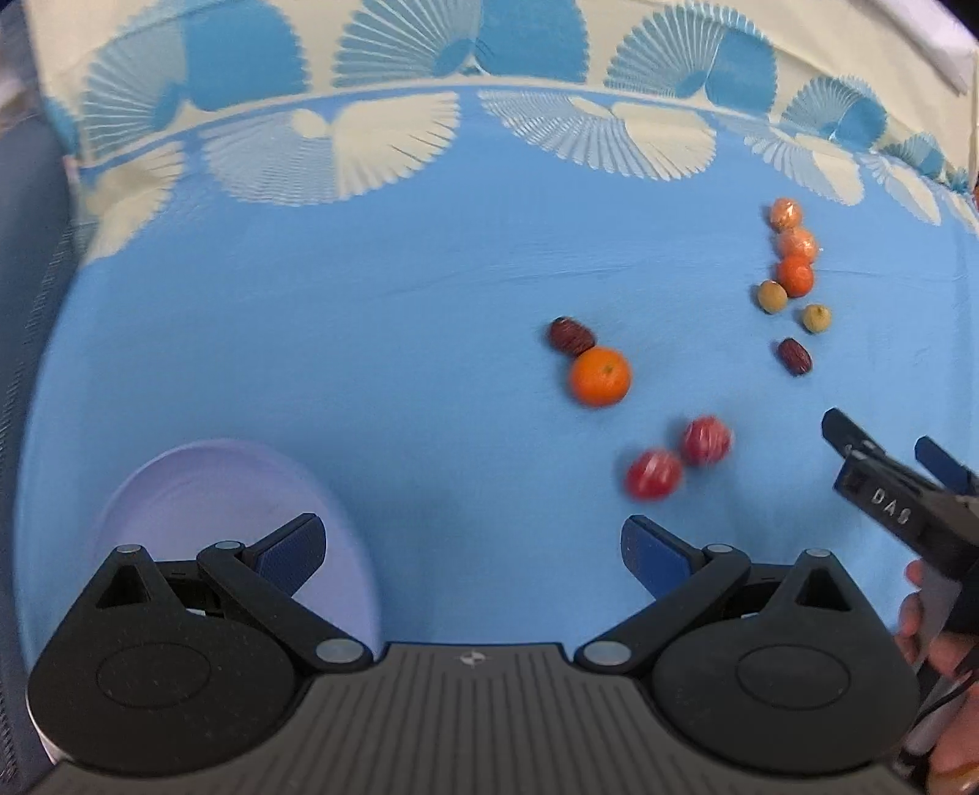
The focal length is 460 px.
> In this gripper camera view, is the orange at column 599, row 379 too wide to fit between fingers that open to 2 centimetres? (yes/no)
yes
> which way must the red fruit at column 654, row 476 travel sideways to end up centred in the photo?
left
